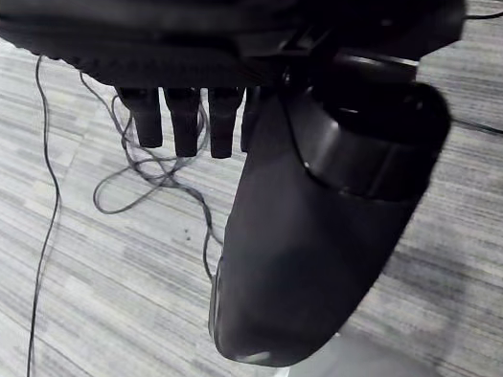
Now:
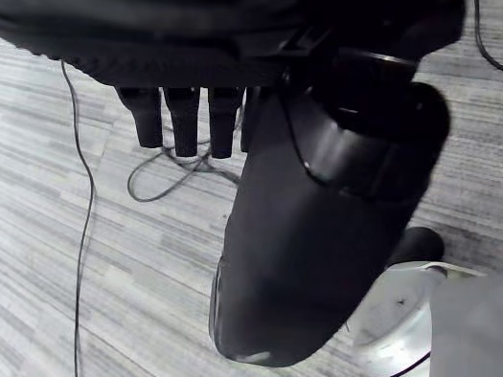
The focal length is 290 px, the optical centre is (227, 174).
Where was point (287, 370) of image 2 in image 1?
out of view
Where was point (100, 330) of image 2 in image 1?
[55, 341]
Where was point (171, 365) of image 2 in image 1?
[124, 376]
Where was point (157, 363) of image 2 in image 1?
[111, 374]
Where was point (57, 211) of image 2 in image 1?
[19, 220]
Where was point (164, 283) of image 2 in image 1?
[123, 295]
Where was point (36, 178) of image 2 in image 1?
[1, 185]
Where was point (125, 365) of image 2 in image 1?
out of view
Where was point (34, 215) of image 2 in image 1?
out of view
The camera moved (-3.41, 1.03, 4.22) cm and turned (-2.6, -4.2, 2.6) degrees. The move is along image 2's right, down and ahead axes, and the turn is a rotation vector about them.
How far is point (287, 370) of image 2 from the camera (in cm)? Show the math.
Match in image 1: out of view, so can't triangulate
Depth by eye ≈ 52.9 cm
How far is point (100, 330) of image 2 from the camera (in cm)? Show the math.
Match in image 1: (55, 341)
Lens distortion: small
Corrected for the turn = (55, 341) rotated by (2.6, 4.2, -2.6) degrees = (93, 325)
Disparity in x = 93 - 100 = -7 px, too small to triangulate
Depth by eye ≈ 69.6 cm
